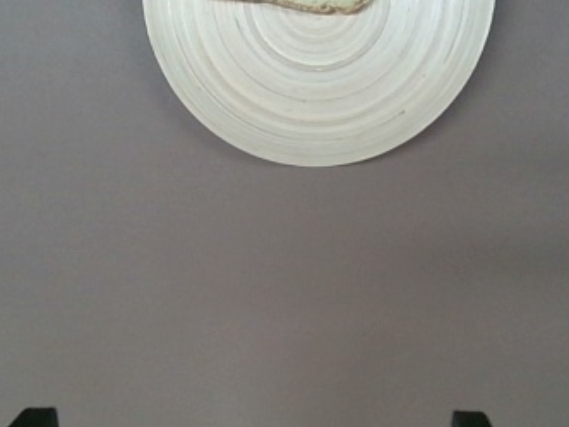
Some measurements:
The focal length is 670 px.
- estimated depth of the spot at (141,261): 26.4 in
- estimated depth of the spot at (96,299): 26.9 in
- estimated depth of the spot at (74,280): 26.8 in
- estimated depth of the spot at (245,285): 26.2 in
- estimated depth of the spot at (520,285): 25.3 in
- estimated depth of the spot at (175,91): 23.5 in
